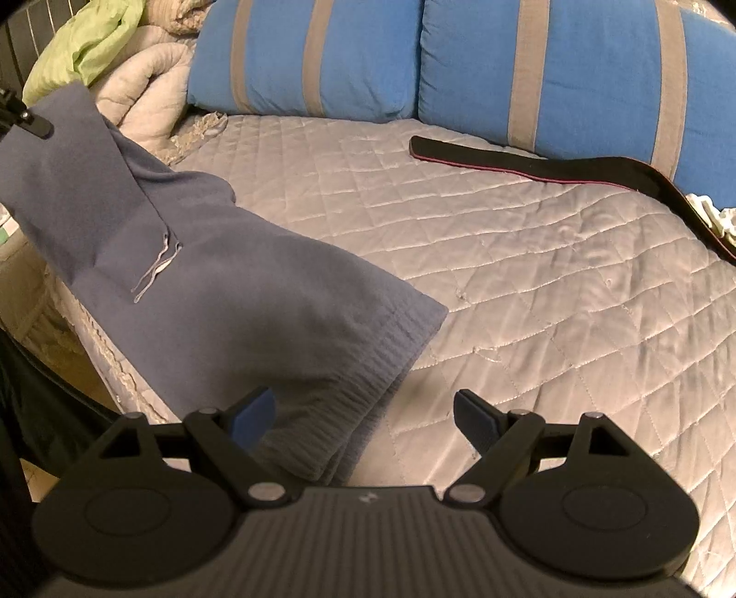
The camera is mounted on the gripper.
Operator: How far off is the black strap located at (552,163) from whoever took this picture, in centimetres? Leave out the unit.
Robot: 38.1
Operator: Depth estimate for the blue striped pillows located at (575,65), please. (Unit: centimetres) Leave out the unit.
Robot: 30.4
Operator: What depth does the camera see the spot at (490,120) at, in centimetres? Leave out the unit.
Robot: 42.9
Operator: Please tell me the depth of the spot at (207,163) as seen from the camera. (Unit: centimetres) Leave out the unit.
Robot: 54.7
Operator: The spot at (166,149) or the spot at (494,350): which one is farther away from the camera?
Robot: spot at (166,149)
